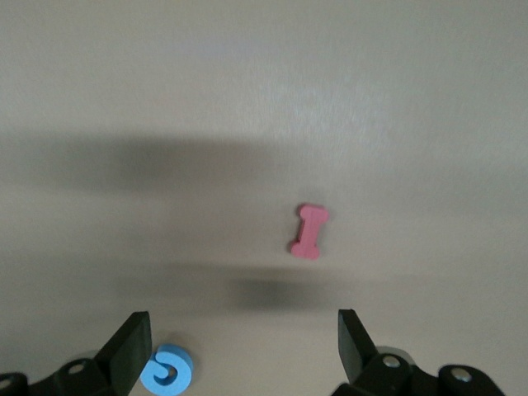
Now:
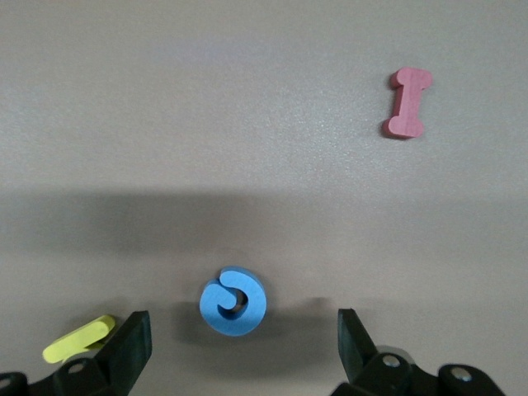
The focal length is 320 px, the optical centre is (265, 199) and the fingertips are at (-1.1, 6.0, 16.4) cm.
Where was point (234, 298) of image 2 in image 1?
[166, 371]
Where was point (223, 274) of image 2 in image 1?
[158, 353]
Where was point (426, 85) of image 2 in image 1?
[323, 220]
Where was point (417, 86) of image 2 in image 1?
[316, 221]
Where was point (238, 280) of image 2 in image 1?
[169, 358]
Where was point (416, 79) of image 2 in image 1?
[315, 216]
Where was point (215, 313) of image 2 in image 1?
[152, 381]
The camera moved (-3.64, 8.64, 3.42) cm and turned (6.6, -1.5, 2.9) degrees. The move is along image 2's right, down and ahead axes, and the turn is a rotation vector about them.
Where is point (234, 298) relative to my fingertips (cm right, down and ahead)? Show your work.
Match in image 1: (166, 371)
Lens distortion: small
With the camera's turn undone = (166, 371) rotated by (-6.6, 1.5, -2.9) degrees = (179, 425)
Disparity in y = 425 − 298 = 127 px
Pixels from centre = 425 − 199 = 226 px
Depth = (focal length × move down − pixels from centre × move ahead) / disparity = (320 × 8.64 − 226 × 3.42) / 127 = (2764.8 − 772.92) / 127 = 1991.88 / 127 = 15.7 cm
Right of the camera = (x − centre x) × depth / focal length = (234 − 265) × 15.7 / 320 = -1.5 cm
Down from the camera = (y − centre y) × depth / focal length = (298 − 199) × 15.7 / 320 = 4.9 cm
Offset = (right, down, depth) − fingertips = (-1.5, 4.9, 15.7) − (-1.1, 6.0, 16.4) = (-0.4, -1.1, -0.7) cm
Between the fingers? maybe
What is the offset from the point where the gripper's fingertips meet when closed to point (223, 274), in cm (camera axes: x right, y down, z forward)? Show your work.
Match in image 1: (158, 353)
Lens distortion: small
With the camera's turn undone = (158, 353) rotated by (-6.6, 1.5, -2.9) degrees = (170, 405)
Disparity in y = 405 − 274 = 131 px
Pixels from centre = 405 − 199 = 206 px
Depth = (focal length × move down − pixels from centre × move ahead) / disparity = (320 × 8.64 − 206 × 3.42) / 131 = (2764.8 − 704.52) / 131 = 2060.28 / 131 = 15.7 cm
Right of the camera = (x − centre x) × depth / focal length = (223 − 265) × 15.7 / 320 = -2.1 cm
Down from the camera = (y − centre y) × depth / focal length = (274 − 199) × 15.7 / 320 = 3.7 cm
Offset = (right, down, depth) − fingertips = (-2.1, 3.7, 15.7) − (-1.1, 6.0, 16.4) = (-1.0, -2.3, -0.7) cm
Between the fingers? no
